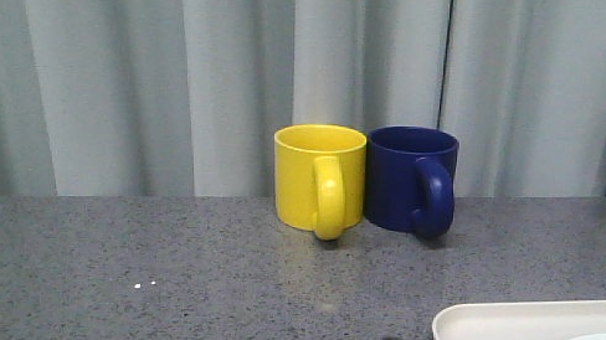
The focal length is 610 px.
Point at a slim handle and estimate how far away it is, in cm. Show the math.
Position in the image: (432, 220)
Opposite edges: (430, 238), (436, 160)
Size in pixels = √((436 − 430)² + (238 − 160)²) = 78 px
Actual size ≈ 7.2 cm
Depth = focal length × actual size ÷ size in pixels = 610 × 7.2 ÷ 78 = 56.3 cm
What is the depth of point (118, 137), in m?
0.62
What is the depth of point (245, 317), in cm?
44.8
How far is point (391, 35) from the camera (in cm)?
60.3
